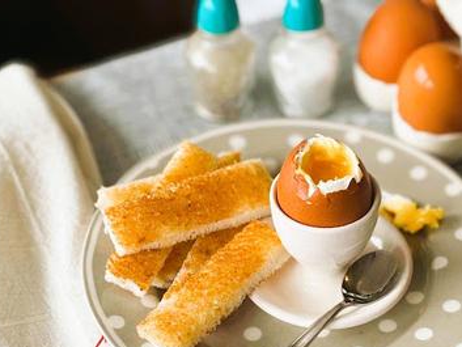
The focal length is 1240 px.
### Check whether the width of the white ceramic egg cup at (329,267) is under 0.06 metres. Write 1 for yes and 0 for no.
0

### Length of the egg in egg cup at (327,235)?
0.089 metres

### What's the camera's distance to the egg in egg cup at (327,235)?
0.579 metres

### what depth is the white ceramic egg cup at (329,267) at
0.607 metres

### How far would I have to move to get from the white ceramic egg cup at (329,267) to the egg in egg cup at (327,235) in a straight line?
0.033 metres

